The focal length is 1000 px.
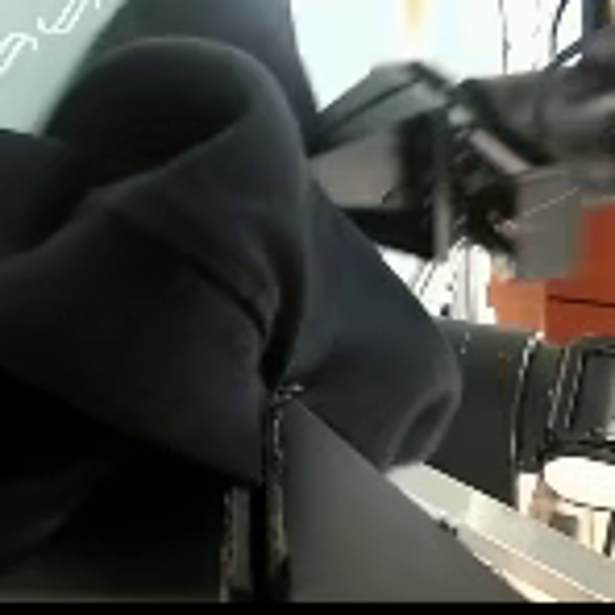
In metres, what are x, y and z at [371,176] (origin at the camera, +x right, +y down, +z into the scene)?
(0.027, -0.055, 0.416)

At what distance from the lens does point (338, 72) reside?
1.665ft

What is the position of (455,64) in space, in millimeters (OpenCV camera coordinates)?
(104, -171, 701)

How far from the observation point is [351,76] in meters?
0.523

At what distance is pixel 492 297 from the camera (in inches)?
34.10

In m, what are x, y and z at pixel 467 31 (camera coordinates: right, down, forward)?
(0.115, -0.200, 0.719)

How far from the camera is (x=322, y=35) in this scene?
48.2 centimetres

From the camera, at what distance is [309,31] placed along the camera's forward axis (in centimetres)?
46.8

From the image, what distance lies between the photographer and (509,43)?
32.99 inches

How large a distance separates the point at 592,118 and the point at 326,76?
140 mm

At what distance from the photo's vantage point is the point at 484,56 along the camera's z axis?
768 mm

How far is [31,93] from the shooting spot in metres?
0.290

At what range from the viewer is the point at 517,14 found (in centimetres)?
84.5

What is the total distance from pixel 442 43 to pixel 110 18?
390mm
